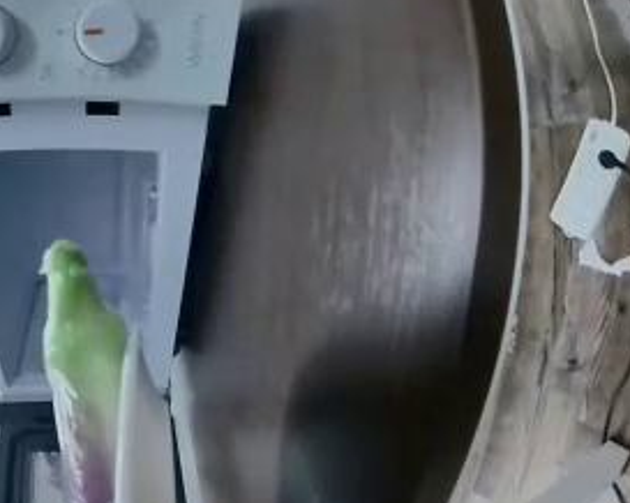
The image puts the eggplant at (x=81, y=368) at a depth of 0.08 m.
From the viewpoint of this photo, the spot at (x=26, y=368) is 0.30 m away.
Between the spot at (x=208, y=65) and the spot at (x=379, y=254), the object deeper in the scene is the spot at (x=208, y=65).
